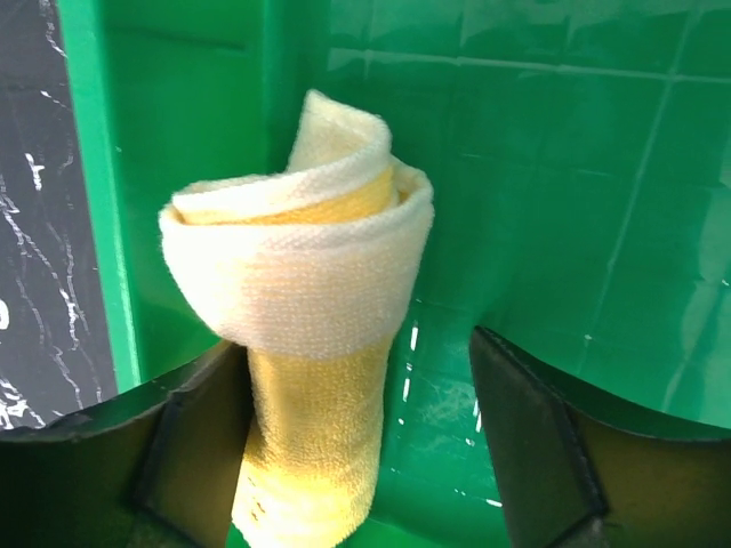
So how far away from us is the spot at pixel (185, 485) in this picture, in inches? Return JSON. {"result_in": 3.5}
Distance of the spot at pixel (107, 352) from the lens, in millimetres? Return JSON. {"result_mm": 223}
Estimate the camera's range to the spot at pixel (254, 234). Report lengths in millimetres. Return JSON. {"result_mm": 97}
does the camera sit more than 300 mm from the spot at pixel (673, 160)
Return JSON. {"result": false}
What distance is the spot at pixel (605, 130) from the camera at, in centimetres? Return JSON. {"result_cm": 12.1}
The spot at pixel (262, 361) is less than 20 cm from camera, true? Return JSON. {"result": true}
